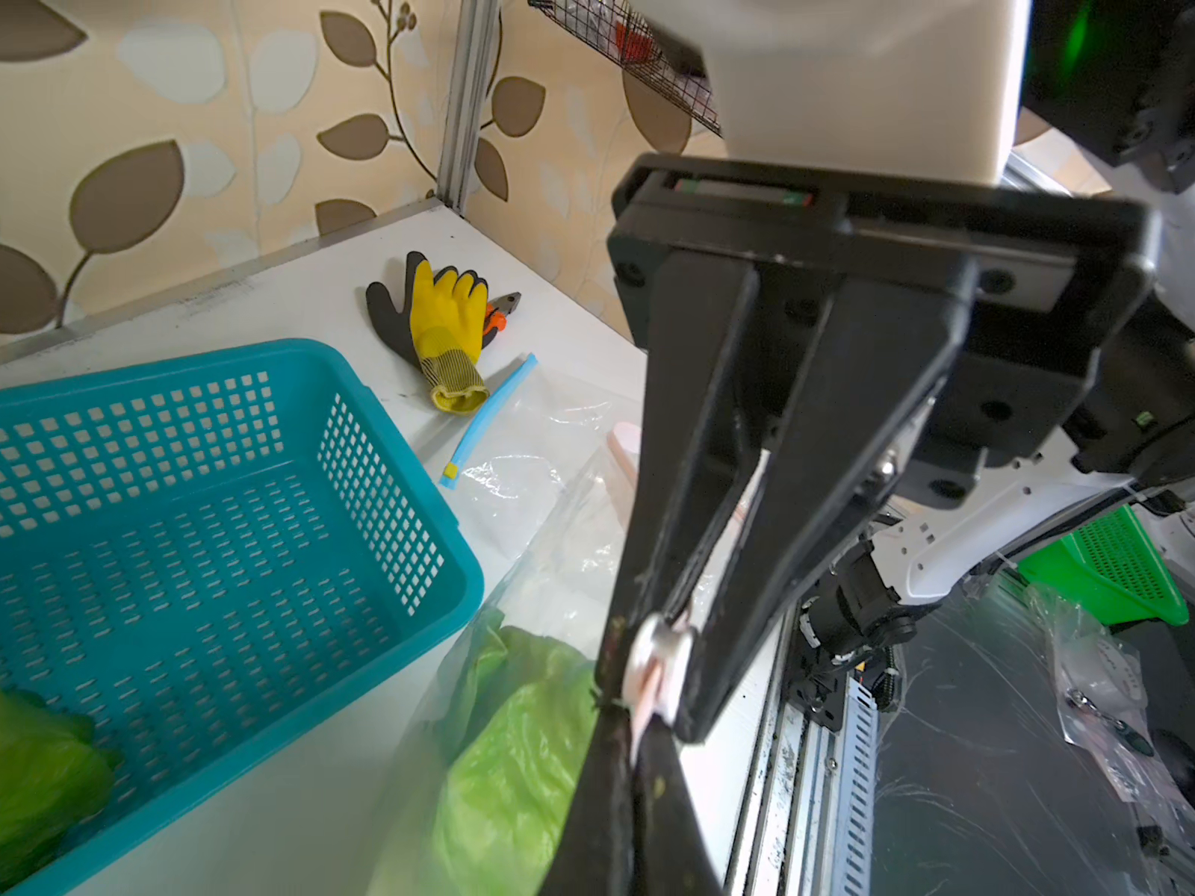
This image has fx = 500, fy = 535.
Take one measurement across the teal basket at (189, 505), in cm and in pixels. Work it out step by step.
True size ≈ 25.9 cm
Edges: (108, 371), (260, 760)
Apparent size = √((260 − 108)² + (760 − 371)²) = 418 px
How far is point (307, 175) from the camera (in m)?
0.589
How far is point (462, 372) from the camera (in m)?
0.544
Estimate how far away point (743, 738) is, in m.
0.477
